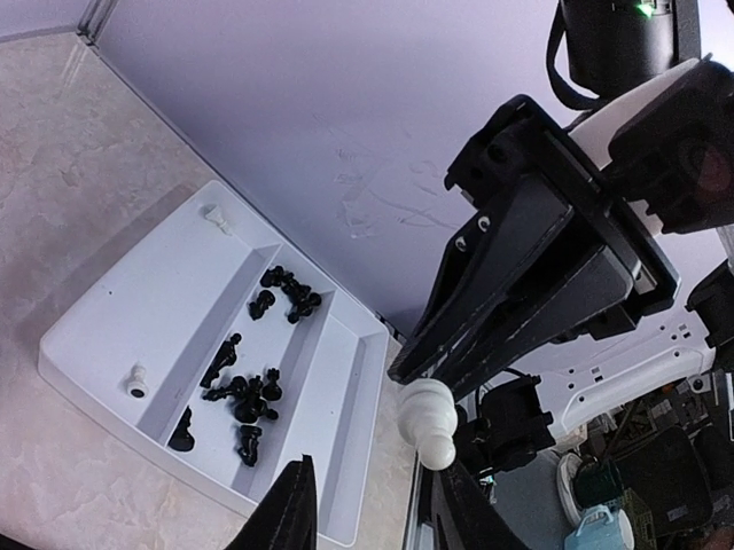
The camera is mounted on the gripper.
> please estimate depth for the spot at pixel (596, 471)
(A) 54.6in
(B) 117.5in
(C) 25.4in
C
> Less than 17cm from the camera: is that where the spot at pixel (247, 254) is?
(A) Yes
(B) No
B
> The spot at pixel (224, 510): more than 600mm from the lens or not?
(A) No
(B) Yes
A
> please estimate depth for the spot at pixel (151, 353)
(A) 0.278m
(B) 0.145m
A
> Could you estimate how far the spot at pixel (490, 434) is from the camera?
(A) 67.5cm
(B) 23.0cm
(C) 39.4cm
C
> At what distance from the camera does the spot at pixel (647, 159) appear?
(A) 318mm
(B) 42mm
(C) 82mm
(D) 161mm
C
